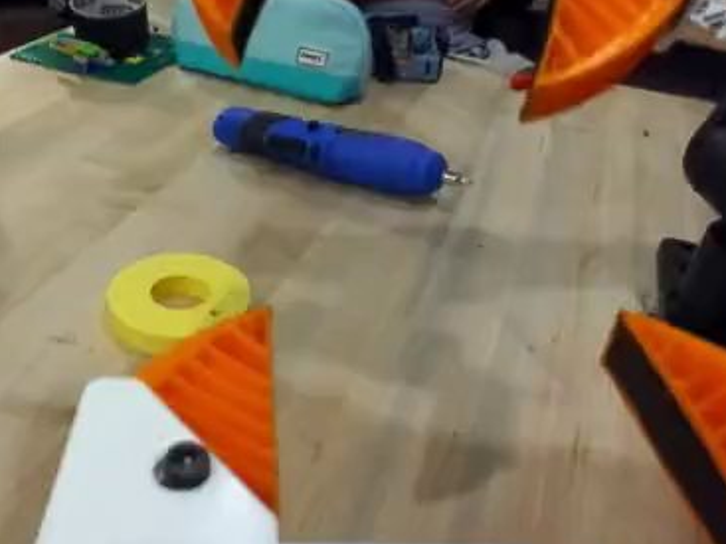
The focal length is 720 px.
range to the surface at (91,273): 46.9 centimetres
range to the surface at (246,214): 56.0 centimetres
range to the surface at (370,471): 36.6 centimetres
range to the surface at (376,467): 36.8 centimetres
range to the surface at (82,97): 72.0 centimetres
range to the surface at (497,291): 51.7 centimetres
